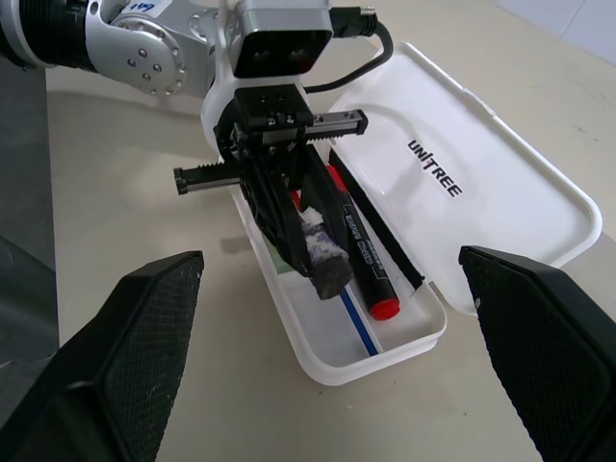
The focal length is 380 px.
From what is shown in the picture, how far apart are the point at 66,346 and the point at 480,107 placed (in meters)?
0.205

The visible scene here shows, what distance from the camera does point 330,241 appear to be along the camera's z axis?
163 millimetres

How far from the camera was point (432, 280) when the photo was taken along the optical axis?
7.96 inches

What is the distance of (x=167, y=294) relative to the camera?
7.8 centimetres

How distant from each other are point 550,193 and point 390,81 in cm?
11.5

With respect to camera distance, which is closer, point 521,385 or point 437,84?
point 521,385

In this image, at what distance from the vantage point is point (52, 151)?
0.823ft

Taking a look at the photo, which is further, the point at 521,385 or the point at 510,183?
the point at 510,183

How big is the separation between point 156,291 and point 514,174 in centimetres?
17.2

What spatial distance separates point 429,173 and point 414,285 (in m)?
0.062

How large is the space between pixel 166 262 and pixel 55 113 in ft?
0.848

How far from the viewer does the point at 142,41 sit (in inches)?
8.45

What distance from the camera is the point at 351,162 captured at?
0.248 m

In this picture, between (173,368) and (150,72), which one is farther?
(150,72)

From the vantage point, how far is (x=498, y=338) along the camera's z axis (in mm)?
83

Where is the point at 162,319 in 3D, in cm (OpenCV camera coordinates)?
(-2.7, 1.7, 7.4)

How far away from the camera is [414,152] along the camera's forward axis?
0.714 feet

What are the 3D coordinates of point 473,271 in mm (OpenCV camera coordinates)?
(44, 11, 97)

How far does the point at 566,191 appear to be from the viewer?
162 mm

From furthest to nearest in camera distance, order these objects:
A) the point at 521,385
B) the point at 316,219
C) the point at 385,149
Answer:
the point at 385,149
the point at 316,219
the point at 521,385

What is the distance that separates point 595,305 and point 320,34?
145mm

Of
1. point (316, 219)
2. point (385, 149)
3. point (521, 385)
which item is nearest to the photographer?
point (521, 385)

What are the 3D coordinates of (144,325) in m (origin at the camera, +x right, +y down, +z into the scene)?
(-0.028, 0.017, 0.066)
